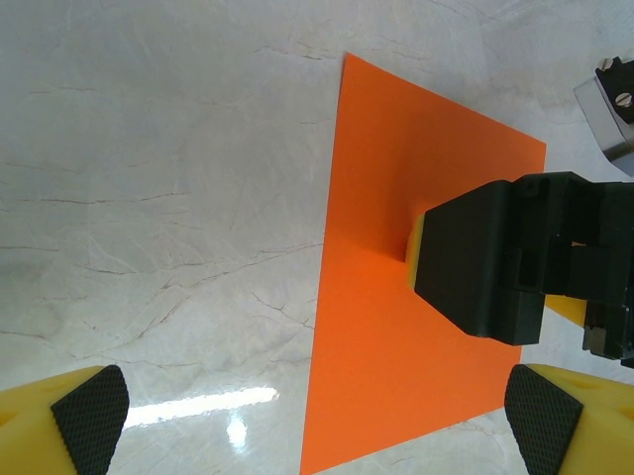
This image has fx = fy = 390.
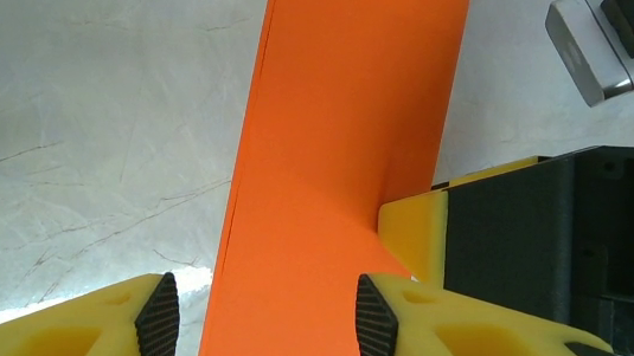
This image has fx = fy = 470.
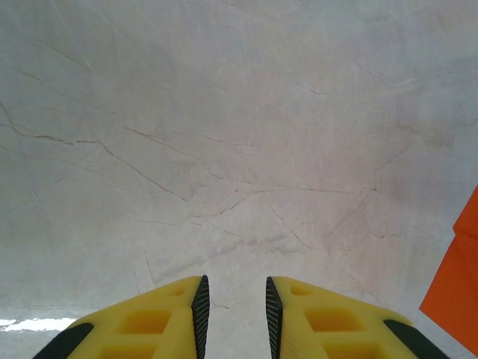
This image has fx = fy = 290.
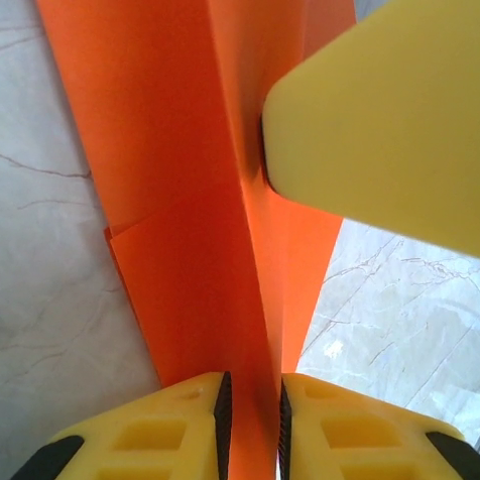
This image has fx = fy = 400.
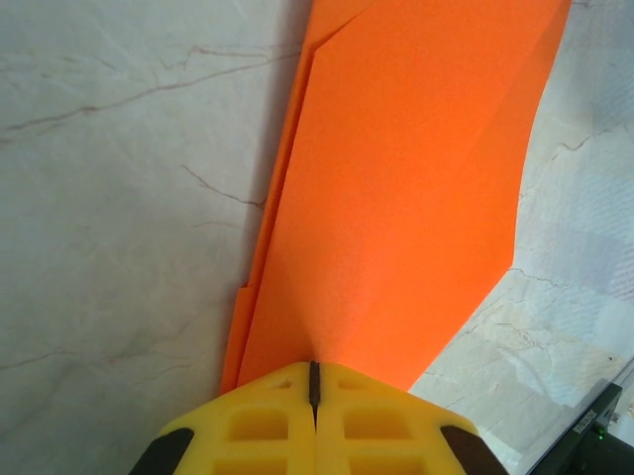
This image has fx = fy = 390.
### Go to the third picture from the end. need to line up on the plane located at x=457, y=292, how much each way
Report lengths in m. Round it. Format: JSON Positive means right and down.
{"right_m": 0.22, "down_m": 0.15}

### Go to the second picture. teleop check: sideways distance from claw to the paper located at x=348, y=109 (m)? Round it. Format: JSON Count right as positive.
{"right_m": 0.03}

